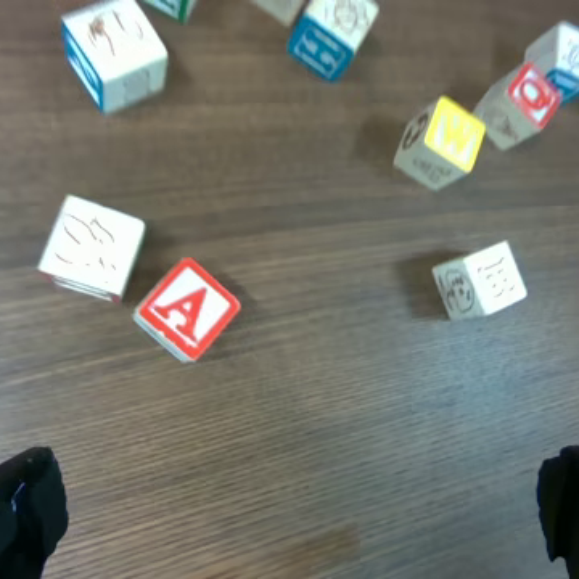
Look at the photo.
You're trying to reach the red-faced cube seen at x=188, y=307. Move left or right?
That's left.

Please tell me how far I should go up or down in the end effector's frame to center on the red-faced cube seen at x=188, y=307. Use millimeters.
The gripper should go 22 millimeters down.

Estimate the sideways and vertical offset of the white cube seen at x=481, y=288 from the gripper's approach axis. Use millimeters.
Shift 84 millimeters to the right and 38 millimeters down.

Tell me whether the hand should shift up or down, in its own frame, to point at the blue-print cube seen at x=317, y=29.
Go up.

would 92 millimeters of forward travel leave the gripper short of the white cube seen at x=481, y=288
yes

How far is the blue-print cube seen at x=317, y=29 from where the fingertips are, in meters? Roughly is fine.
Something like 0.22 meters.

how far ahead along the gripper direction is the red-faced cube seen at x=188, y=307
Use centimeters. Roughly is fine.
Estimated 11 centimeters.

